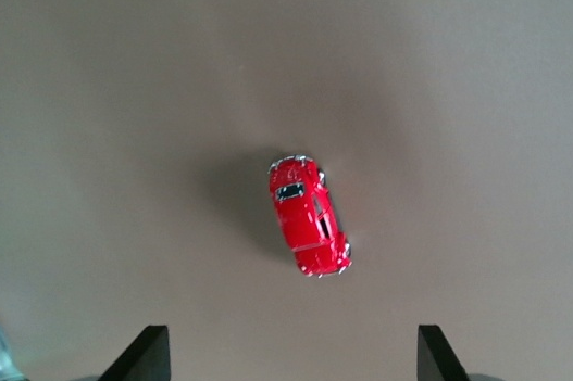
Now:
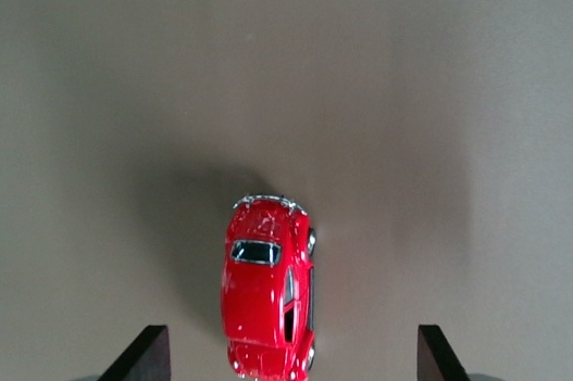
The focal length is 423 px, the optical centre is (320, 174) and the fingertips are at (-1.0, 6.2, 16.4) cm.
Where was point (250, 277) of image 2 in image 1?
[292, 208]
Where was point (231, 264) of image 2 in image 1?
[278, 206]
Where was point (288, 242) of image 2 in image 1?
[307, 180]
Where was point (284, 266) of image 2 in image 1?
[309, 194]
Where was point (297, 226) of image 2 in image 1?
[309, 169]
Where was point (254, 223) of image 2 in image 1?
[283, 176]
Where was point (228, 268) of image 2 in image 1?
[279, 210]
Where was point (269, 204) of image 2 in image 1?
[288, 162]
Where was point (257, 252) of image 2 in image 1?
[290, 192]
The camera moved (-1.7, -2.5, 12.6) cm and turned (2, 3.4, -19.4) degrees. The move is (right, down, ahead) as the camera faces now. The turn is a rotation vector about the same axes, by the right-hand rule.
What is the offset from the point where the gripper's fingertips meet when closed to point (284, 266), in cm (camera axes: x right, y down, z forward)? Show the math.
Match in image 1: (309, 194)
Lens distortion: small
With the camera's turn undone = (309, 194) rotated by (-2, -3.4, 19.4) degrees = (276, 200)
Parallax in y = 200 − 266 = -66 px
Pixels from centre = 200 − 174 = 26 px
Depth = (focal length × move down − pixels from centre × move ahead) ÷ parallax = (423 × (-2.5) − 26 × 12.6) ÷ (-66) = (-1057.5 − 327.6) ÷ (-66) = -1385.1 ÷ (-66) = 21.0 cm
Right of the camera = (x − centre x) × depth ÷ focal length = (284 − 320) × 21.0 ÷ 423 = -1.8 cm
Down from the camera = (y − centre y) × depth ÷ focal length = (266 − 174) × 21.0 ÷ 423 = 4.6 cm
Offset = (right, down, depth) − fingertips = (-1.8, 4.6, 21.0) − (-1.0, 6.2, 16.4) = (-0.8, -1.6, 4.6) cm
Would closing now pinch that exact spot? no
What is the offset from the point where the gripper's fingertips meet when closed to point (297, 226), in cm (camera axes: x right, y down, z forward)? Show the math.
Match in image 1: (309, 169)
Lens distortion: small
With the camera's turn undone = (309, 169) rotated by (-2, -3.4, 19.4) degrees = (284, 176)
Parallax in y = 176 − 226 = -50 px
Pixels from centre = 176 − 174 = 2 px
Depth = (focal length × move down − pixels from centre × move ahead) ÷ parallax = (423 × (-2.5) − 2 × 12.6) ÷ (-50) = (-1057.5 − 25.2) ÷ (-50) = -1082.7 ÷ (-50) = 21.7 cm
Right of the camera = (x − centre x) × depth ÷ focal length = (297 − 320) × 21.7 ÷ 423 = -1.2 cm
Down from the camera = (y − centre y) × depth ÷ focal length = (226 − 174) × 21.7 ÷ 423 = 2.7 cm
Offset = (right, down, depth) − fingertips = (-1.2, 2.7, 21.7) − (-1.0, 6.2, 16.4) = (-0.2, -3.5, 5.3) cm
Would closing now pinch that exact spot? no
